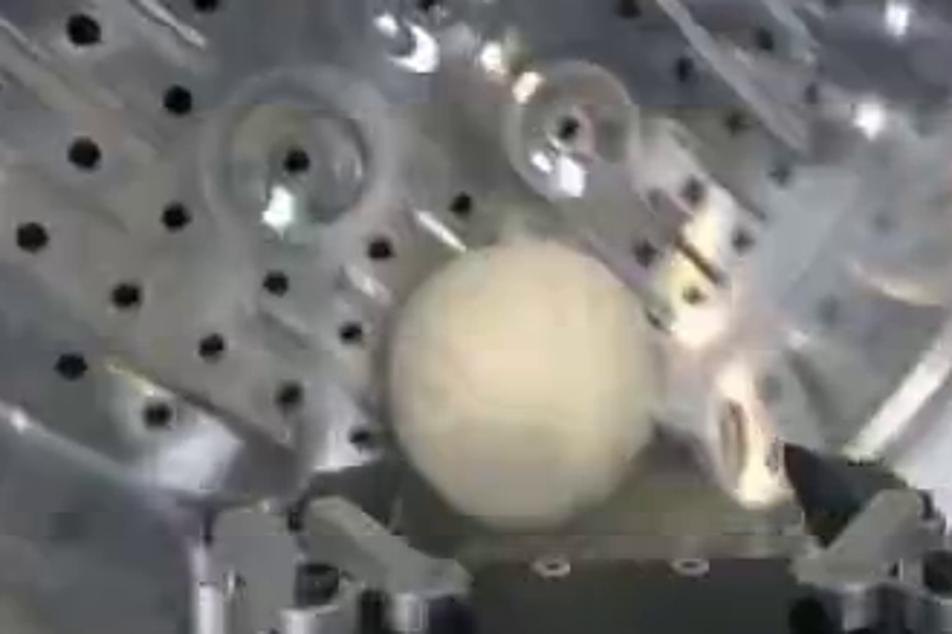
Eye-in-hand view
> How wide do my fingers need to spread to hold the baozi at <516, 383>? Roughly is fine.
7 cm.
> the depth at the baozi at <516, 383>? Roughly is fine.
23 cm.
